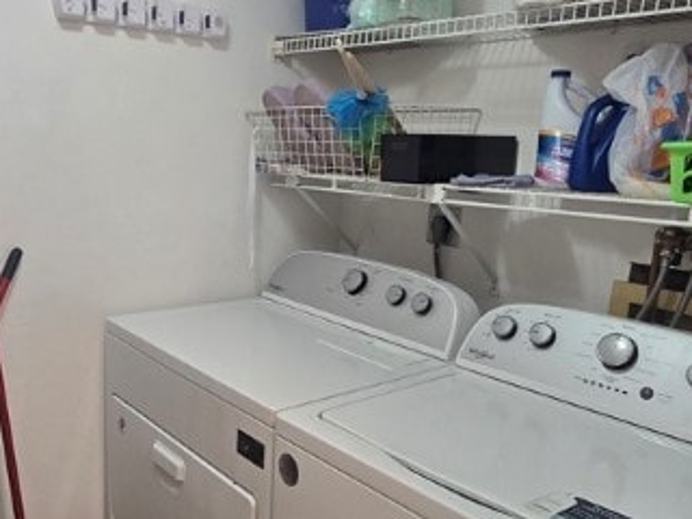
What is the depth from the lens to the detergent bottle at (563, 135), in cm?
146.5
